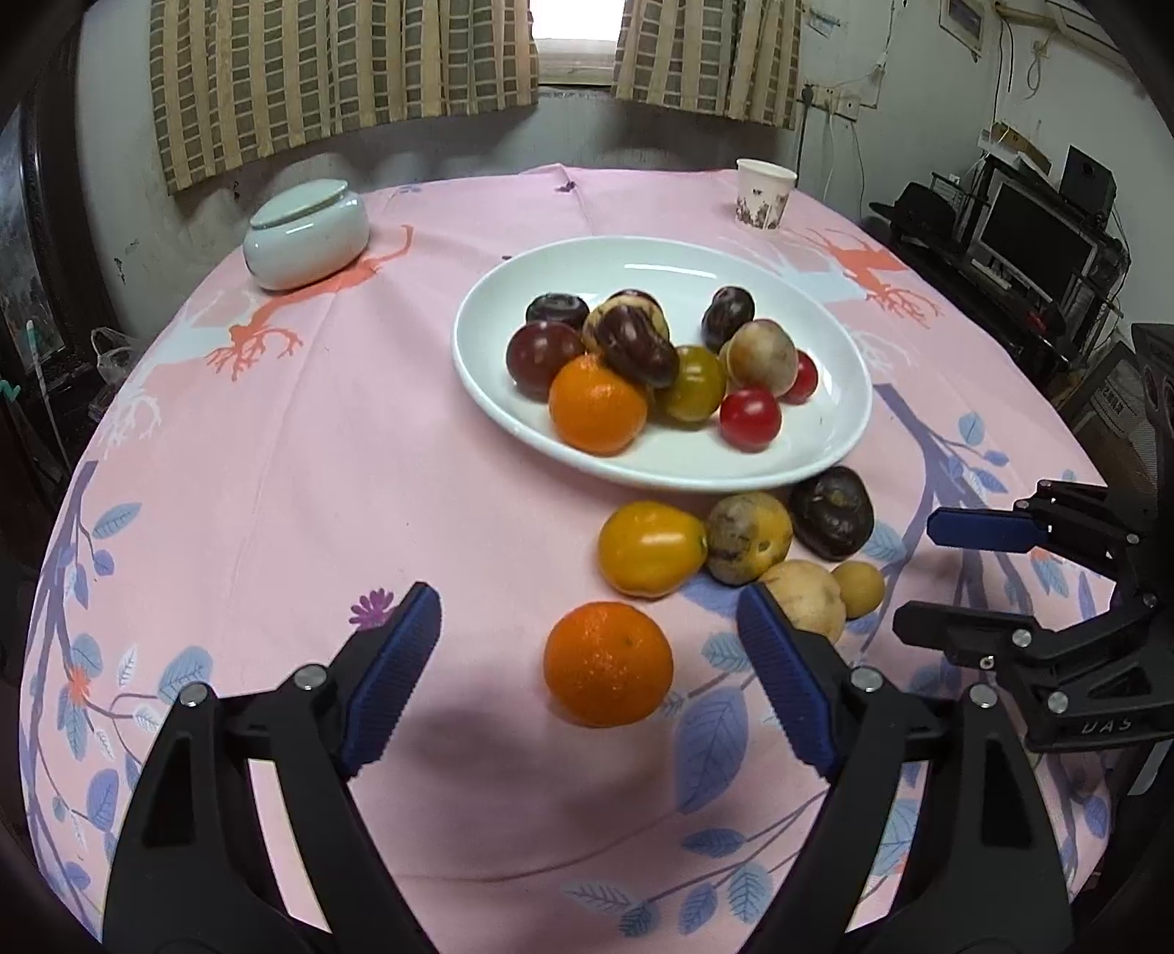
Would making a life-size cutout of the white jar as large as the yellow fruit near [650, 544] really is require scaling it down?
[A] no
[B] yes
[B]
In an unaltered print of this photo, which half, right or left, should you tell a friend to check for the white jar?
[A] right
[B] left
[B]
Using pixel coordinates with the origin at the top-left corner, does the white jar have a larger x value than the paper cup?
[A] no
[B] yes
[A]
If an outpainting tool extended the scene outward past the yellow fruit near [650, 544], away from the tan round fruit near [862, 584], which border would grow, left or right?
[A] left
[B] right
[A]
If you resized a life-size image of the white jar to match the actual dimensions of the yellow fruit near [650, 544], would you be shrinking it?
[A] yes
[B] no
[A]
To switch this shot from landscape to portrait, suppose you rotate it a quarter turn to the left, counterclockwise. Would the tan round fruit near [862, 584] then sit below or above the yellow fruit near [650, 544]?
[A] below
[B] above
[B]
